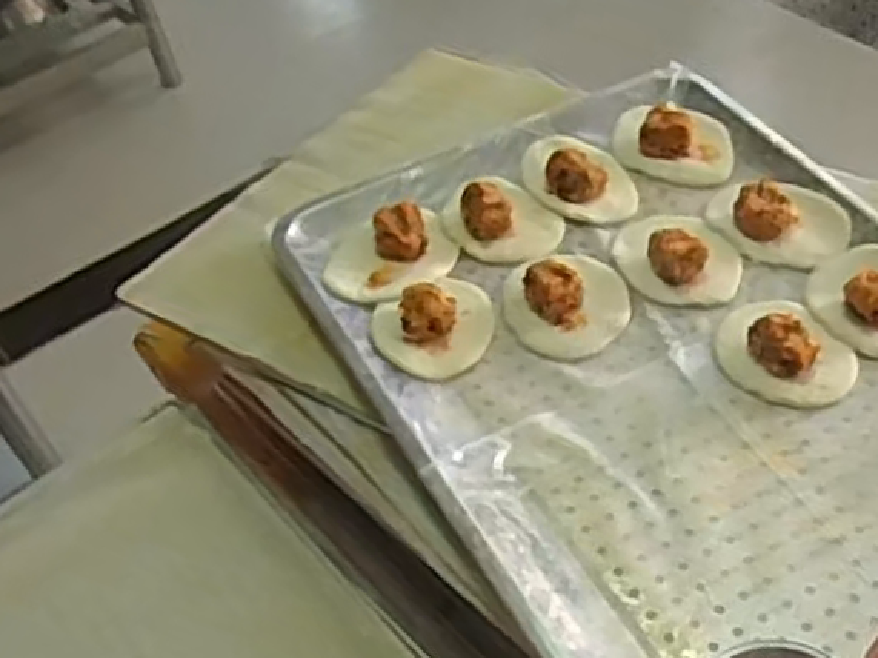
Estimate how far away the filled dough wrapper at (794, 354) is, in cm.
71.4
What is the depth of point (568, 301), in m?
0.739
